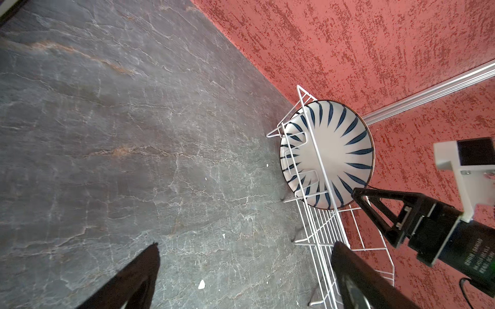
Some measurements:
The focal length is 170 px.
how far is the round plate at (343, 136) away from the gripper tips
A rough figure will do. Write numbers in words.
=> Two hundred ninety-four millimetres
